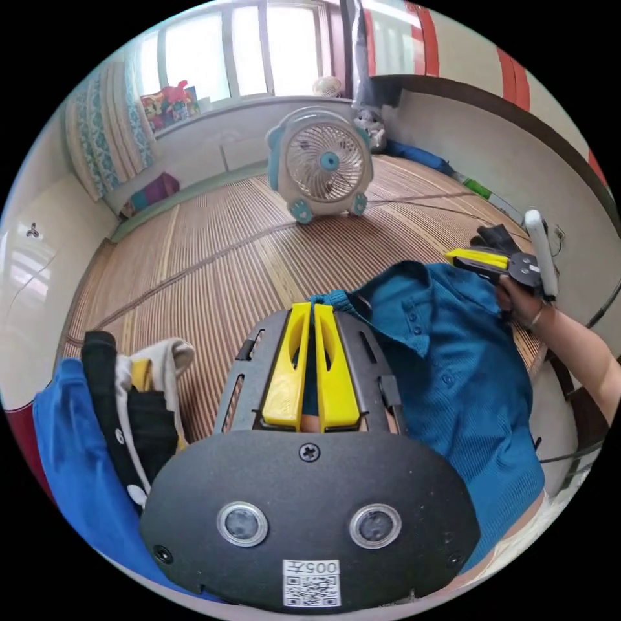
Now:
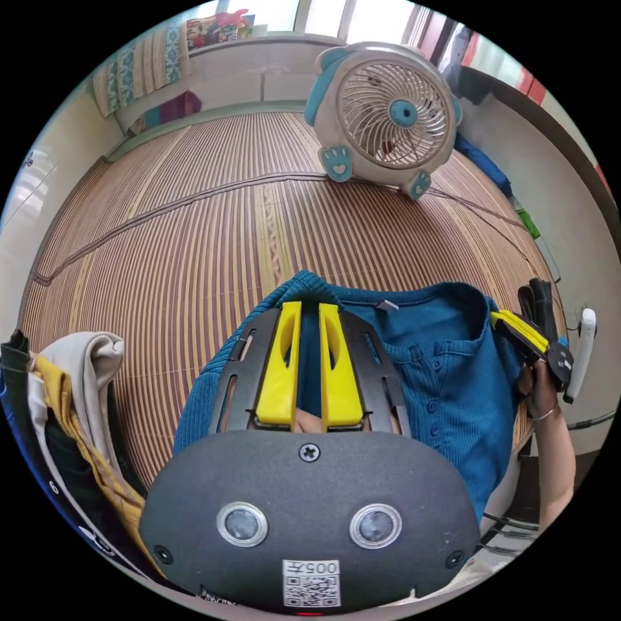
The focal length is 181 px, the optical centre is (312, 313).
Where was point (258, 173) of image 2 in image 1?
[251, 230]
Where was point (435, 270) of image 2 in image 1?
[390, 257]
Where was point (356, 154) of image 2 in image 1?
[310, 202]
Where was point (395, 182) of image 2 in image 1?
[343, 209]
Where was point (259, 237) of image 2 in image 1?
[271, 275]
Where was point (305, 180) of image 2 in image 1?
[284, 229]
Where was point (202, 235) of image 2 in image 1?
[230, 280]
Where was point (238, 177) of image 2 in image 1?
[239, 236]
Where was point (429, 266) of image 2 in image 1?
[385, 257]
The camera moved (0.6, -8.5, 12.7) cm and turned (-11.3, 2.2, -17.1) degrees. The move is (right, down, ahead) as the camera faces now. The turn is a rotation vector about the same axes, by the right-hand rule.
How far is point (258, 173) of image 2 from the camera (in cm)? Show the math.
Same point in image 1: (251, 230)
Lens distortion: too large to triangulate
Depth by eye ≈ 29.6 cm
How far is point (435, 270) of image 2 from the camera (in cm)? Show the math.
Same point in image 1: (390, 257)
Lens distortion: too large to triangulate
Depth by eye ≈ 26.9 cm
